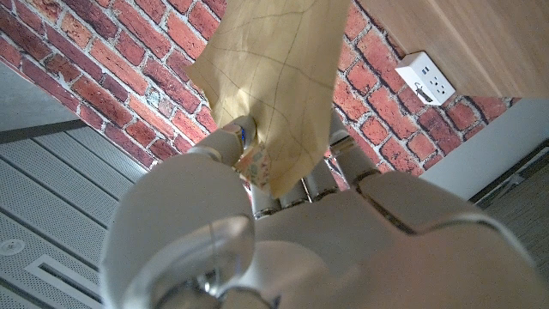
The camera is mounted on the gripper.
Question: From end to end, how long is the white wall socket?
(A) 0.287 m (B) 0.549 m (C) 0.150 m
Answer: (C)

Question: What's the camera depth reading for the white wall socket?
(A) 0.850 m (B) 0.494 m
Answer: (B)

